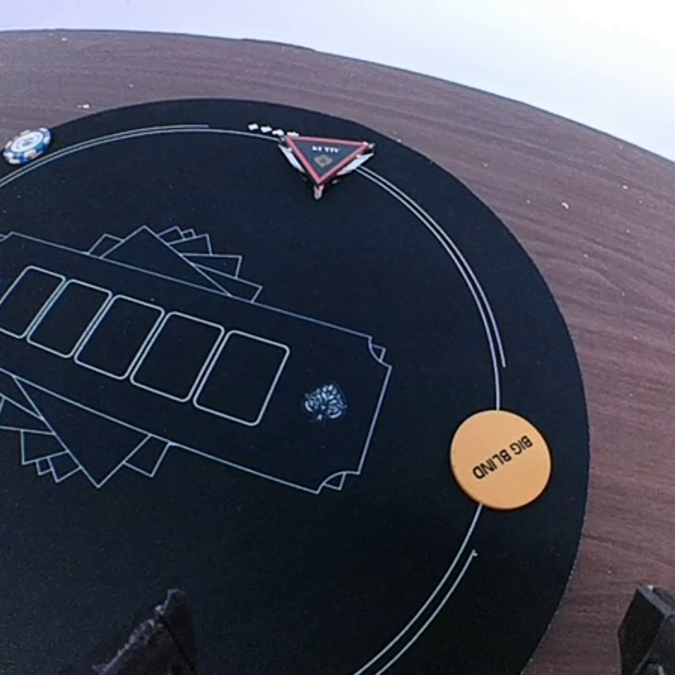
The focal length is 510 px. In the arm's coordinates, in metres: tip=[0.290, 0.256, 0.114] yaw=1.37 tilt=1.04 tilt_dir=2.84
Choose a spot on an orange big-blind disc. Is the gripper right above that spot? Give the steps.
Orange big-blind disc: pixel (499, 459)
Going straight down, the gripper lands at: (372, 651)
Gap right in the picture ≈ 0.057 m
Gap up in the picture ≈ 0.085 m
Picture right, in the arm's axes = (cos(yaw), sin(yaw)) = (cos(1.37), sin(1.37)) = (0.199, 0.980)
Picture up, in the arm's axes = (-sin(yaw), cos(yaw)) = (-0.980, 0.199)
Move = gap right × picture right + gap up × picture up = 0.057 × (0.199, 0.980) + 0.085 × (-0.980, 0.199) = (-0.072, 0.073) m
New position = tip + move = (0.290, 0.256) + (-0.072, 0.073) = (0.218, 0.329) m
Length of the move = √((-0.072)² + 0.073²) = 0.103 m
Lined up (within 0.02 m)? 0.103 ≥ 0.02, so no
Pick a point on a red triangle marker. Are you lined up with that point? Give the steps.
Red triangle marker: pixel (325, 157)
Going straight down, the gripper lands at: (372, 651)
Gap right in the picture ≈ -0.041 m
Gap up in the picture ≈ 0.289 m
Picture right, in the arm's axes = (cos(yaw), sin(yaw)) = (cos(1.37), sin(1.37)) = (0.199, 0.980)
Picture up, in the arm's axes = (-sin(yaw), cos(yaw)) = (-0.980, 0.199)
Move = gap right × picture right + gap up × picture up = -0.041 × (0.199, 0.980) + 0.289 × (-0.980, 0.199) = (-0.291, 0.017) m
New position = tip + move = (0.290, 0.256) + (-0.291, 0.017) = (-0.001, 0.273) m
Length of the move = √((-0.291)² + 0.017²) = 0.291 m
Lined up (within 0.02 m)? 0.291 ≥ 0.02, so no
